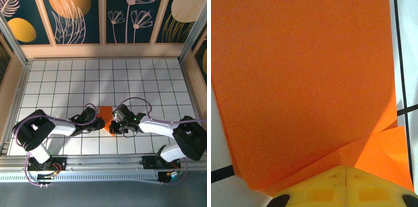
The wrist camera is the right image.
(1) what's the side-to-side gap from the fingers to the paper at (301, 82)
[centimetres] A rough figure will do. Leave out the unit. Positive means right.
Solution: -2
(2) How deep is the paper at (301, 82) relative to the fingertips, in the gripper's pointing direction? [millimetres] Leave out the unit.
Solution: 8
